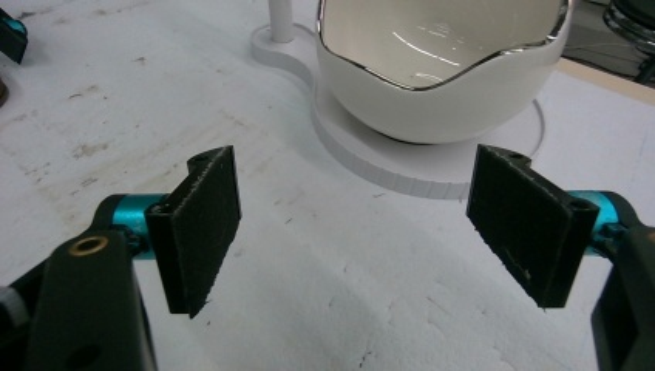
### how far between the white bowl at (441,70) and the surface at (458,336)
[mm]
approx. 172 mm

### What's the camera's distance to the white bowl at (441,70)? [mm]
approx. 235 mm

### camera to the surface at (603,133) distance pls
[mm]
approx. 249 mm

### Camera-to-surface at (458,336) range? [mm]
approx. 152 mm

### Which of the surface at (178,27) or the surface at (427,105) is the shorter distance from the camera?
the surface at (427,105)

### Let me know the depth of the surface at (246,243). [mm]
approx. 180 mm

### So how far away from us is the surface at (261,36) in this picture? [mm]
approx. 304 mm

